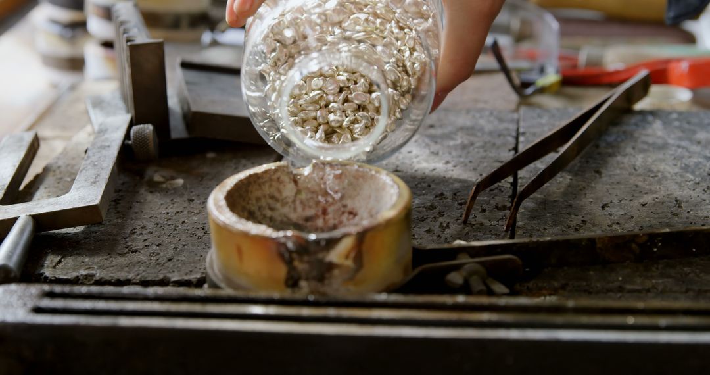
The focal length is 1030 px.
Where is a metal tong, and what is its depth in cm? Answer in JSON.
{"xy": [566, 140], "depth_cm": 51.0}
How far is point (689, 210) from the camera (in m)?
0.461
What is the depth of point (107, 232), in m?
0.442
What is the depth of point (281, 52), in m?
0.450
